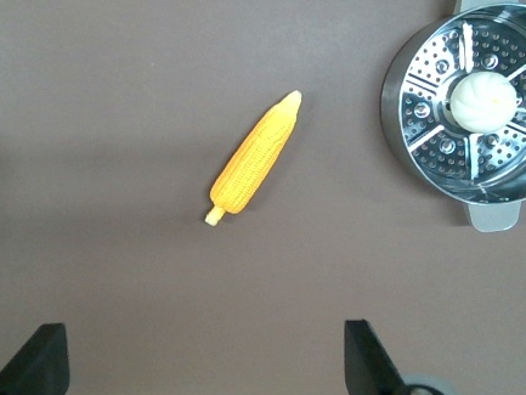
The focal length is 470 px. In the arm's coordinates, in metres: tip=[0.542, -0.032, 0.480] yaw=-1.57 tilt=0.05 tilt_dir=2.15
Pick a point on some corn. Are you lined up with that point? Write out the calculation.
Corn: pixel (253, 161)
Spot straight below the gripper: (241, 153)
Offset right in the image ≈ 0.016 m
Offset up in the image ≈ -0.008 m
Image right, in the arm's axes = (cos(yaw), sin(yaw)) = (cos(-1.57), sin(-1.57)) = (0.001, -1.000)
Image up, in the arm's axes = (-sin(yaw), cos(yaw)) = (1.000, 0.001)
Move = offset right × image right + offset up × image up = 0.016 × (0.001, -1.000) + (-0.008) × (1.000, 0.001) = (-0.008, -0.016) m
Target = tip + move = (0.542, -0.032) + (-0.008, -0.016) = (0.534, -0.048) m
Length of the move = √((-0.008)² + (-0.016)²) = 0.018 m
Lined up (within 0.02 m)? 0.018 < 0.02, so yes
